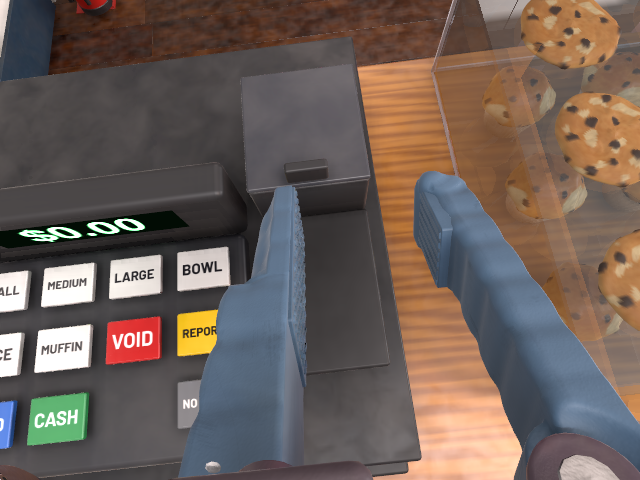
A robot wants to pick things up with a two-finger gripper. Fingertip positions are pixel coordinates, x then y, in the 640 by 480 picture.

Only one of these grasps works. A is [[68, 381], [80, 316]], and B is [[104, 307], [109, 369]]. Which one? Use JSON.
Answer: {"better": "A", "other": "slips"}

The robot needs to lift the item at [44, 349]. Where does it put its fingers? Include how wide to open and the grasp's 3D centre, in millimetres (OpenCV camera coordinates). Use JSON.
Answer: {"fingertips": [[66, 318], [71, 380]], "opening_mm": 49, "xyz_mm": [-196, 85, 310]}

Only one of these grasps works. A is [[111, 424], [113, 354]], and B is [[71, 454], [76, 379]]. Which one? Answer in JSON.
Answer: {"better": "B", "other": "misses"}

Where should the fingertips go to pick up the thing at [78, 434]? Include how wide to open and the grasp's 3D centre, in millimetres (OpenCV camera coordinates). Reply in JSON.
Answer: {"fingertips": [[66, 455], [67, 380]], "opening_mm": 52, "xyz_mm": [-188, 132, 295]}

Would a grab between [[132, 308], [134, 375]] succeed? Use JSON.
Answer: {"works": true}

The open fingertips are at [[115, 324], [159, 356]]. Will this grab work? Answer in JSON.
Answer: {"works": false, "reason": "too_narrow"}

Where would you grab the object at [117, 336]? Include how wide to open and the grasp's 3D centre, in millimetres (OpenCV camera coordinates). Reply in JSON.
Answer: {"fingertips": [[136, 377], [138, 306]], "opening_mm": 54, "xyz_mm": [-142, 78, 309]}

